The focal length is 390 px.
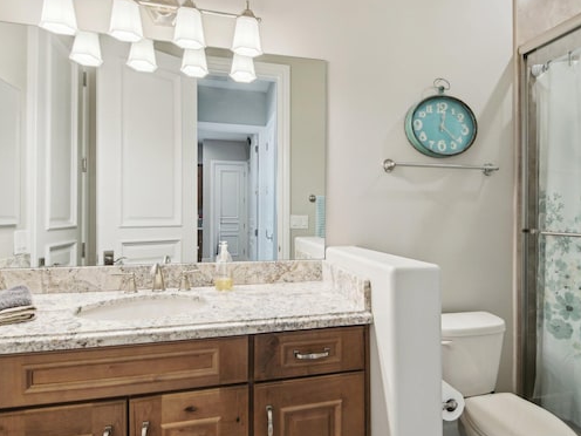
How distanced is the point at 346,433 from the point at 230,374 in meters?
0.42

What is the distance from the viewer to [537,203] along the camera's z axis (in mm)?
1821

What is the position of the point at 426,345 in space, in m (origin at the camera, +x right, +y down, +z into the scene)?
(0.41, 0.38, 1.14)

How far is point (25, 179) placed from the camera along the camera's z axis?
1.48m

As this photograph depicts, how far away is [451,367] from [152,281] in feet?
4.16

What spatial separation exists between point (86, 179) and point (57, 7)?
2.04 ft

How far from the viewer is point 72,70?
152cm

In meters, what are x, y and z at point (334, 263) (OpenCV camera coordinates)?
(0.18, 0.18, 1.57)

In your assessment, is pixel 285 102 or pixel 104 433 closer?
pixel 104 433

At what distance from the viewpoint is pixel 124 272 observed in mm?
1551

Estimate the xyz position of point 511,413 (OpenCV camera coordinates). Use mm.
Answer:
(864, 762, 1453)

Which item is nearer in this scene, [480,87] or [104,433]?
[104,433]

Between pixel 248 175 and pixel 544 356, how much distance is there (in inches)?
63.8

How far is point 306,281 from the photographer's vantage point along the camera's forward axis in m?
1.69

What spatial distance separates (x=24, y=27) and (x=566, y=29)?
2.20 meters

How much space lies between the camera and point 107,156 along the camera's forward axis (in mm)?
1533

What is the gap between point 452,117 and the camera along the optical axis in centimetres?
183

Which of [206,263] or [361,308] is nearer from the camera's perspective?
[361,308]

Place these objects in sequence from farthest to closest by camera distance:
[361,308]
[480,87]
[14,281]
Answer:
[480,87] > [14,281] > [361,308]

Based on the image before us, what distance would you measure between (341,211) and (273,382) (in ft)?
2.74

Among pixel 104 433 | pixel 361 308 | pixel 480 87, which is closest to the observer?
pixel 104 433

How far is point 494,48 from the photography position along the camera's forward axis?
6.24 feet

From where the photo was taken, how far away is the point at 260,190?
168 centimetres
